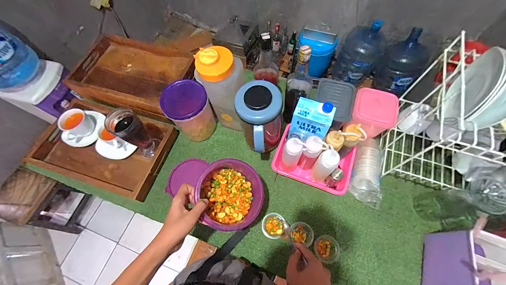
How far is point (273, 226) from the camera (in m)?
0.56
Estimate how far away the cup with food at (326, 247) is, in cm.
55.8
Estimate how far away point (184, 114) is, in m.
0.61
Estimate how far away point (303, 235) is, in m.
0.56
